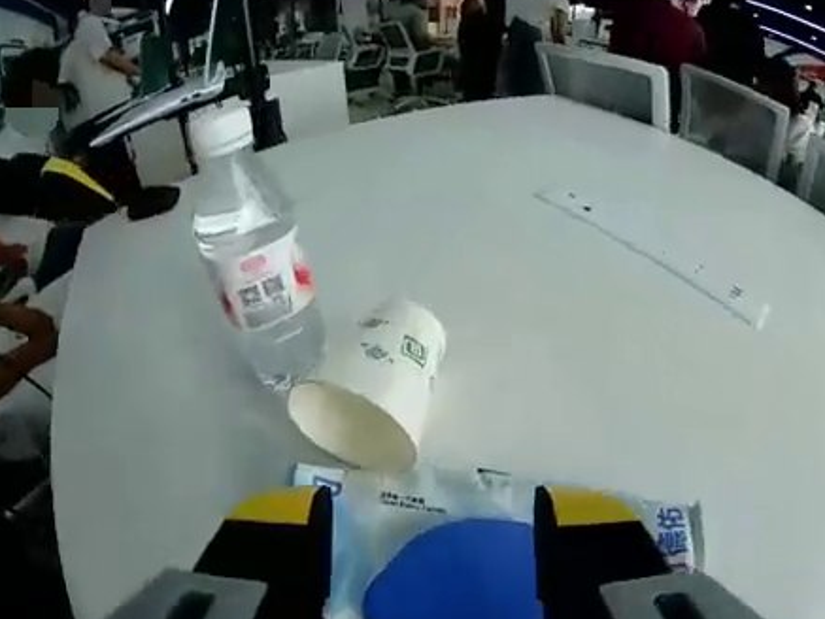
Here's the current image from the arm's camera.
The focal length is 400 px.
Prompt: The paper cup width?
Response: 2.5 inches

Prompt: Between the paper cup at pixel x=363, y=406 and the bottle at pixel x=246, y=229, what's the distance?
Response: 4.3 inches

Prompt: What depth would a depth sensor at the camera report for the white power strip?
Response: 16.9 inches

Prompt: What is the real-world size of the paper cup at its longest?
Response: 3.9 inches

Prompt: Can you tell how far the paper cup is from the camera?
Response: 7.9 inches

